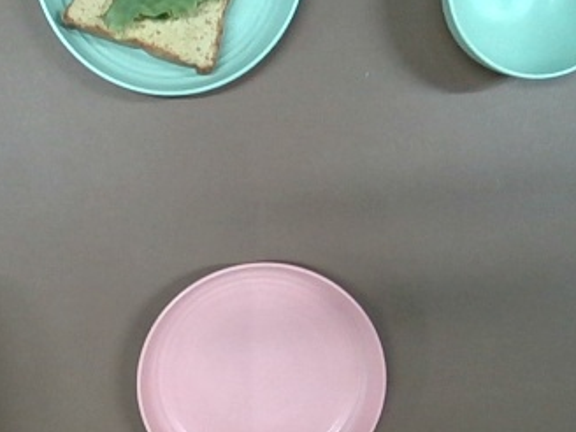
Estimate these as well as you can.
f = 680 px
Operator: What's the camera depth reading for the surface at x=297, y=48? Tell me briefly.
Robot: The distance between the lens and the surface at x=297, y=48 is 21.3 inches.
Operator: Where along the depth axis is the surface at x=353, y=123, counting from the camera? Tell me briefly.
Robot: The distance from the camera to the surface at x=353, y=123 is 21.8 inches.
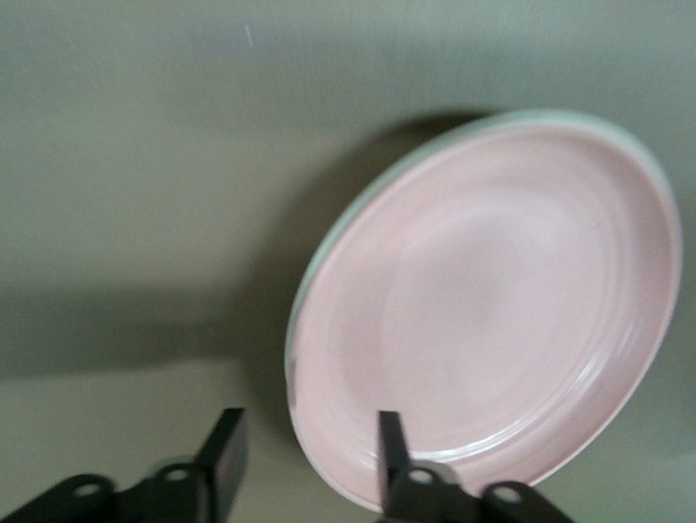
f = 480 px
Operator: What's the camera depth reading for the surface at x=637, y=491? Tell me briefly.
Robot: The distance between the lens and the surface at x=637, y=491 is 13.7 inches.
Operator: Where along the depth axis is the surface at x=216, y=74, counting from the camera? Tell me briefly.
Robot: The distance from the camera to the surface at x=216, y=74 is 6.4 inches.
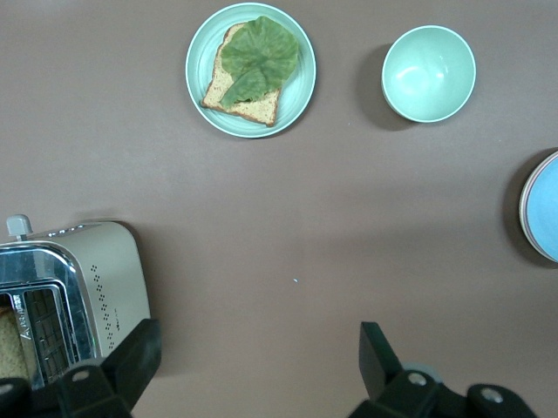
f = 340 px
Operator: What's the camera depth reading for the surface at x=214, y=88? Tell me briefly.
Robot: The distance between the lens and the surface at x=214, y=88 is 20.4 inches.
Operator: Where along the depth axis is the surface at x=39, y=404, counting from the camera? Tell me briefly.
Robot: The distance from the camera to the surface at x=39, y=404 is 4.0 inches.
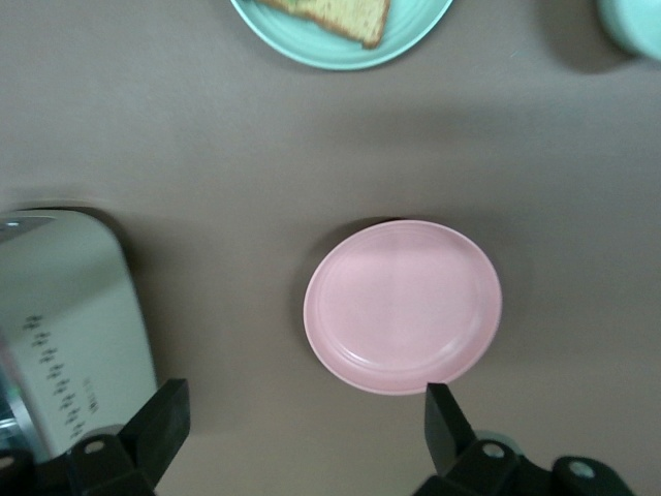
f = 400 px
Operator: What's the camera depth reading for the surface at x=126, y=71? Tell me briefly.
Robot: The distance between the lens and the surface at x=126, y=71 is 13.5 inches.
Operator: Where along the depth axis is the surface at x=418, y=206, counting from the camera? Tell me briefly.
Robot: The distance from the camera to the surface at x=418, y=206 is 15.4 inches.
